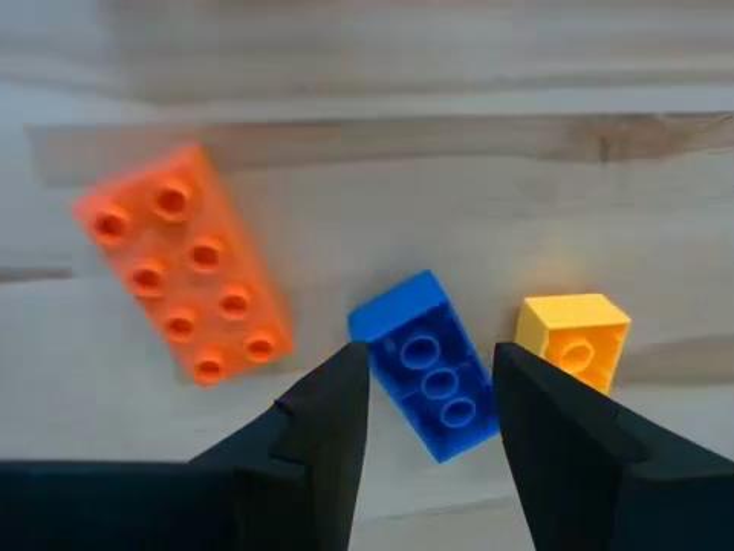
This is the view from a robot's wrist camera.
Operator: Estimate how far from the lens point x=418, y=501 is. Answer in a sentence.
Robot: The camera is separated from point x=418, y=501 by 22.8 cm.
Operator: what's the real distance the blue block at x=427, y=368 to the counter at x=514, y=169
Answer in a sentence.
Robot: As the crow flies, the blue block at x=427, y=368 to the counter at x=514, y=169 is 7.0 cm.
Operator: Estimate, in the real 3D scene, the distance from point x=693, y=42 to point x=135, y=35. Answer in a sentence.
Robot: From point x=693, y=42 to point x=135, y=35 it is 16.0 cm.
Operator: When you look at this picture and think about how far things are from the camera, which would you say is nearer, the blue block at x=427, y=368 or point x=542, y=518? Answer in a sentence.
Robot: Measured from the camera, the closer of the blue block at x=427, y=368 and point x=542, y=518 is point x=542, y=518.
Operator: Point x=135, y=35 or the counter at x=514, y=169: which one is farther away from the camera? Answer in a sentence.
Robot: From the camera's viewpoint, the farther of point x=135, y=35 and the counter at x=514, y=169 is the counter at x=514, y=169.
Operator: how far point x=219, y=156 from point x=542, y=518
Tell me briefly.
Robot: Straight-line distance, point x=219, y=156 to point x=542, y=518: 12.2 cm.
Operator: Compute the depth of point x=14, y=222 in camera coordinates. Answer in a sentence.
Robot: Seen from the camera, point x=14, y=222 lies at a depth of 14.6 cm.
